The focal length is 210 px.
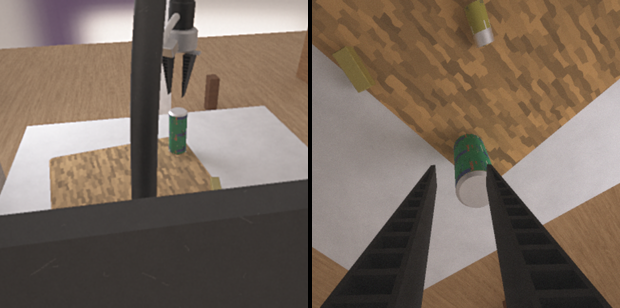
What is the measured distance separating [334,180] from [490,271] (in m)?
1.580

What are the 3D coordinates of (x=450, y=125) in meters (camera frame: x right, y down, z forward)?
(-0.026, -0.047, 0.348)

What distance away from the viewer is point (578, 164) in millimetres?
400

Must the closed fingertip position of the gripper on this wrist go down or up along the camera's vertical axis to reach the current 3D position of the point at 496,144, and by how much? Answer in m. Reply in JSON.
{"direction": "up", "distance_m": 0.032}

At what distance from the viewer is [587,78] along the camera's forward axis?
1.088 feet

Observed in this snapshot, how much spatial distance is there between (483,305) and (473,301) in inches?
4.74

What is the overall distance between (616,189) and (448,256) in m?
1.355

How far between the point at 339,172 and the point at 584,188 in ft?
1.533

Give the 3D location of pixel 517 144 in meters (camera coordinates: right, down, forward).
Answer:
(0.090, -0.018, 0.371)

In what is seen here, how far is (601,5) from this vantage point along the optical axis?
0.291 meters

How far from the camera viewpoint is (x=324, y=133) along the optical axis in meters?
0.340

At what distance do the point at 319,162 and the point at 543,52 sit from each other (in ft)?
1.331

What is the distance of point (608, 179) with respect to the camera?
1.375ft

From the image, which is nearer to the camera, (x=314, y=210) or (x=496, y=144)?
(x=496, y=144)

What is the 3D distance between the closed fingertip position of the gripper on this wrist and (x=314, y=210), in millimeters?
400

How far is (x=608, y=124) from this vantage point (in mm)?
369

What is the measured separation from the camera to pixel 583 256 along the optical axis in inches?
64.09

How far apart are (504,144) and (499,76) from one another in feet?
0.371

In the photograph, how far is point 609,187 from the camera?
1.403 ft

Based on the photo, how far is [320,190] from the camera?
1.259 ft

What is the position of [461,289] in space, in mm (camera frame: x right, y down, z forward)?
(-35, 1101, 1700)
